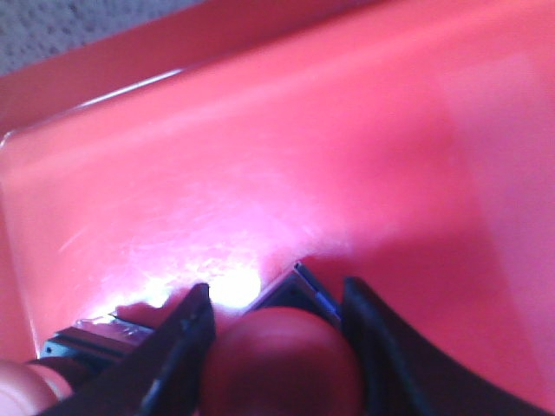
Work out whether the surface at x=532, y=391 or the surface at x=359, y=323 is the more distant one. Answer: surface at x=532, y=391
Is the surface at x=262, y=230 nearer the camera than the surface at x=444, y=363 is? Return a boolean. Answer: False
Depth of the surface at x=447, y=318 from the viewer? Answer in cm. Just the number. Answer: 16
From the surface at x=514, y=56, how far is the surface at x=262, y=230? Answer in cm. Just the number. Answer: 12
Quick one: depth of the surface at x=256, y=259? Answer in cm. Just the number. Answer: 17
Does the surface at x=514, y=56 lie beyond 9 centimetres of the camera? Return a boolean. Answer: True
